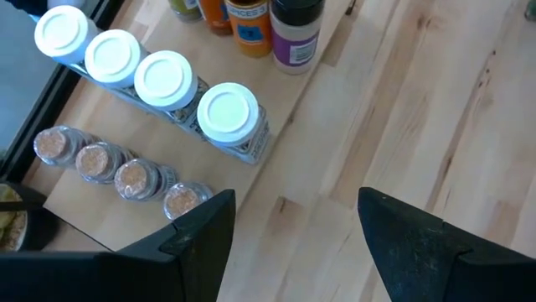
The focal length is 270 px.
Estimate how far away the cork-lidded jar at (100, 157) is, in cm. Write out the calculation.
Physical size ≈ 3.3 cm
Edge pixels: (88, 146), (115, 171)
Apparent size = √((115 - 88)² + (171 - 146)²) = 37 px
Depth = focal length × physical size / apparent size = 270 × 3.3 / 37 = 24.1 cm
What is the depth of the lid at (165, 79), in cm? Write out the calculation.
Physical size ≈ 4.7 cm
Edge pixels: (138, 66), (194, 94)
Apparent size = √((194 - 138)² + (94 - 66)²) = 63 px
Depth = focal length × physical size / apparent size = 270 × 4.7 / 63 = 20.1 cm
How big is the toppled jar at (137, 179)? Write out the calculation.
Physical size ≈ 6.3 cm
Edge pixels: (114, 179), (177, 179)
Apparent size = 177 - 114 = 63 px
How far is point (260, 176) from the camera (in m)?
0.341
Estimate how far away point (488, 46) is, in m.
0.353
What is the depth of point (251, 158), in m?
0.258
